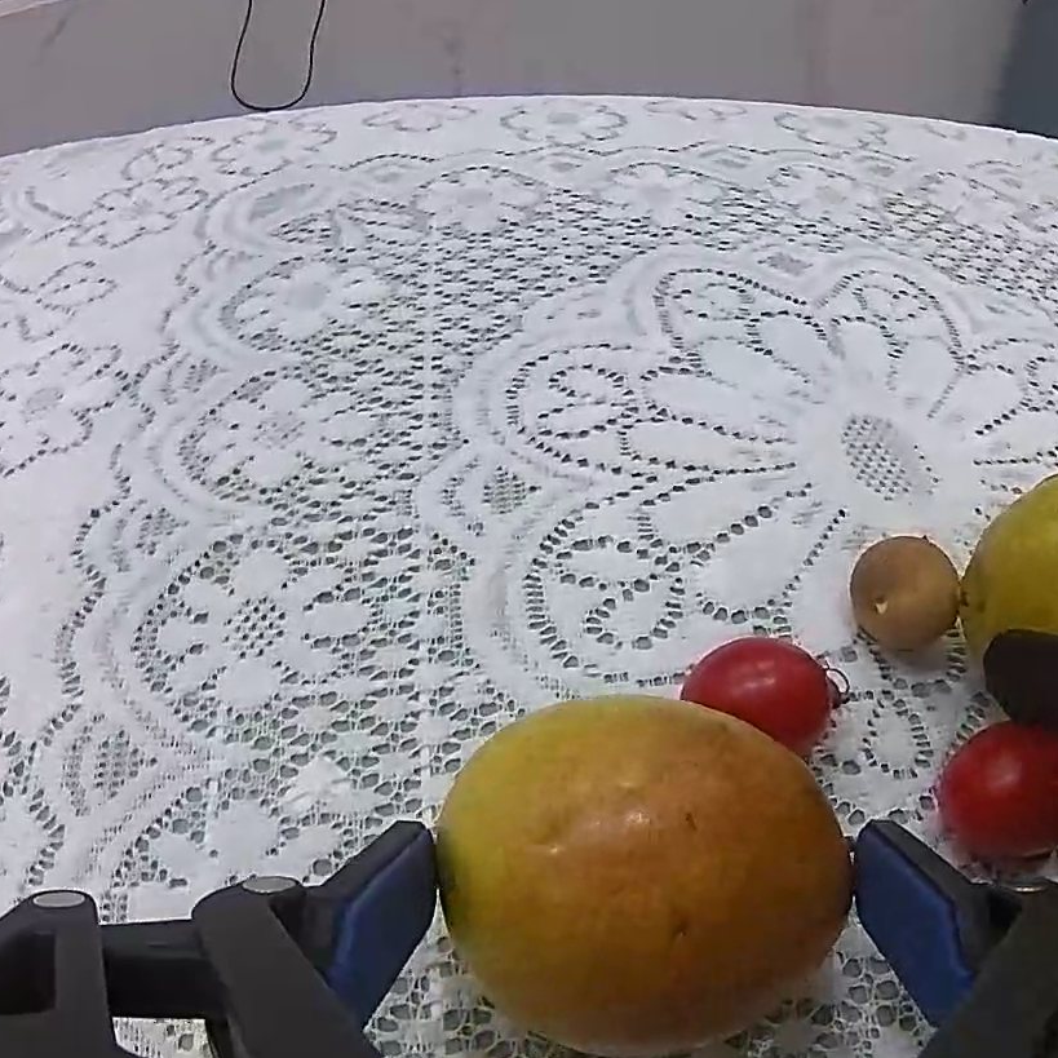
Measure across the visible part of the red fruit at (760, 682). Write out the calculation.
Actual size ≈ 2.9 cm
Edges: (705, 656), (830, 715)
Size in the image = √((830 - 705)² + (715 - 656)²) = 138 px
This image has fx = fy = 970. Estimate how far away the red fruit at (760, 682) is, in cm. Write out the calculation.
Distance = focal length · actual size / size in the image = 970 · 2.9 / 138 = 20.4 cm
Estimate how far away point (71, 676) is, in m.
0.20
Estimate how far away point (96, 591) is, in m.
0.22
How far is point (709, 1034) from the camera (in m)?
0.13
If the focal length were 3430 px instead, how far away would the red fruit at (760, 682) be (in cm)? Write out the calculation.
Distance = focal length · actual size / size in the image = 3430 · 2.9 / 138 = 72.1 cm
